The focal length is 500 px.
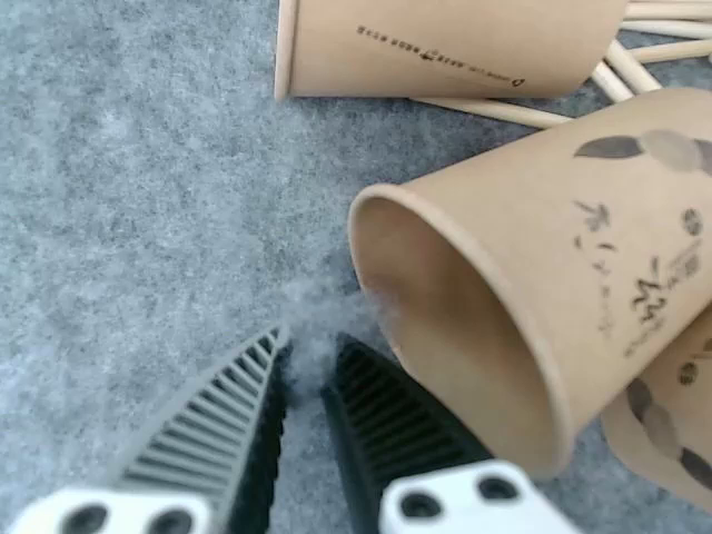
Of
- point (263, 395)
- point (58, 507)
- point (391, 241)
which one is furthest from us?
point (391, 241)

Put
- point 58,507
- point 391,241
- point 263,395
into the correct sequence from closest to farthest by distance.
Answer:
point 58,507, point 263,395, point 391,241

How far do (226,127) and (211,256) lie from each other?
0.039 meters

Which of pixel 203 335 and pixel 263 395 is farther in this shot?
pixel 203 335

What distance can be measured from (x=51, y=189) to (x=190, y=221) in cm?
4.0

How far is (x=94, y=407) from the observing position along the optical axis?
0.145 metres

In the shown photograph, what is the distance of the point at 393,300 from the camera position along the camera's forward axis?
0.471 feet

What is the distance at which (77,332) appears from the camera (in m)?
0.146

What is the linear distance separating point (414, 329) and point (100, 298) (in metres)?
0.091

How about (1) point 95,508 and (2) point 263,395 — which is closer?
(1) point 95,508

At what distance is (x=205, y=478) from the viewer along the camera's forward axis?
8.3 centimetres

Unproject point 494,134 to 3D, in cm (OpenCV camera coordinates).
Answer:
(4.7, -4.2, 16.2)

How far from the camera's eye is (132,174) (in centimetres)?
14.9

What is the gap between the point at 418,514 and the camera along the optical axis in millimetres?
76

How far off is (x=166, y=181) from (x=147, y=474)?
9.1cm

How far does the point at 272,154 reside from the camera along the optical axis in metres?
0.154

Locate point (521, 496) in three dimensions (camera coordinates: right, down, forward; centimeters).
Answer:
(2.6, 3.4, 7.4)

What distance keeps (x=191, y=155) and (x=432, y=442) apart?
4.23 inches

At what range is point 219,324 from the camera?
0.150m

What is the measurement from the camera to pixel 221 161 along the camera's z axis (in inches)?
5.99

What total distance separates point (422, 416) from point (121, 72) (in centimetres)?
12.9

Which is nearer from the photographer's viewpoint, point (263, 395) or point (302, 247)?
point (263, 395)

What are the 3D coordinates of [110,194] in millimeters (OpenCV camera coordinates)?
(-69, -21, 148)
